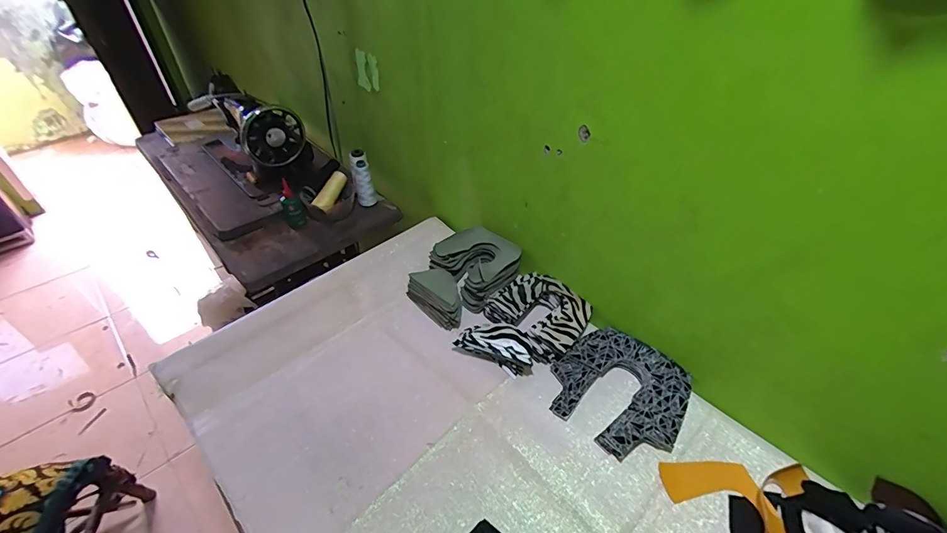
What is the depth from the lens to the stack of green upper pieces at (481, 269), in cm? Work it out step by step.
Edges: (462, 304), (521, 248)
Physical span across the view: about 16.1 cm
Apparent span = sqrt((521 - 462)^2 + (304 - 248)^2) = 81 px
Focal length: about 430 px
Distance = focal length * physical span / apparent span = 430 * 16.1 / 81 = 85.5 cm
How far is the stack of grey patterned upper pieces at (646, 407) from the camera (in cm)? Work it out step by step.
Edges: (551, 364), (672, 447)
Physical span across the view: about 22.9 cm
Apparent span = sqrt((672 - 551)^2 + (447 - 364)^2) = 147 px
Distance = focal length * physical span / apparent span = 430 * 22.9 / 147 = 67.0 cm
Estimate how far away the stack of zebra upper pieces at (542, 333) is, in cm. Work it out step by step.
Edges: (503, 287), (574, 344)
Physical span across the view: about 16.4 cm
Apparent span = sqrt((574 - 503)^2 + (344 - 287)^2) = 91 px
Distance = focal length * physical span / apparent span = 430 * 16.4 / 91 = 77.5 cm
